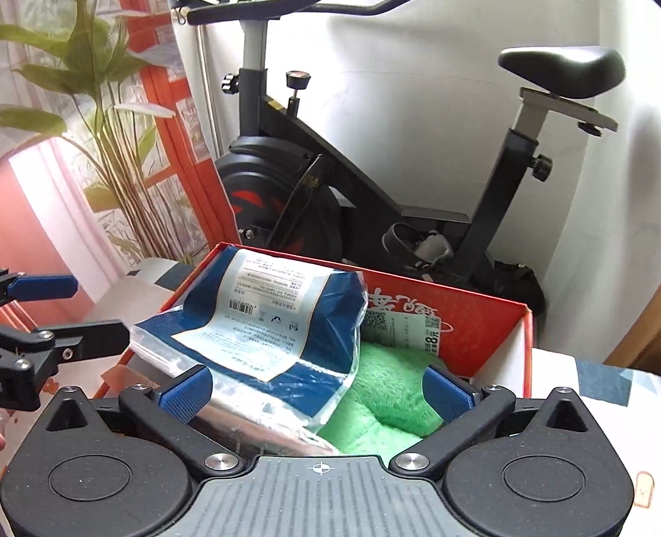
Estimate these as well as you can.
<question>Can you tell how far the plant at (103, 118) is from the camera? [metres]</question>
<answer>Roughly 0.406 metres</answer>
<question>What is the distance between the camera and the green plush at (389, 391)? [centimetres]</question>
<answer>Roughly 24.5 centimetres</answer>
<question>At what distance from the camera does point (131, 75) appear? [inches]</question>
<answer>Roughly 16.8 inches</answer>
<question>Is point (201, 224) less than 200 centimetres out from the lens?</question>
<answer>Yep</answer>
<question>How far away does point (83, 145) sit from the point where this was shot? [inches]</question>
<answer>Roughly 15.3 inches</answer>
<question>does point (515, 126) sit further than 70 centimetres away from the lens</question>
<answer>Nope</answer>
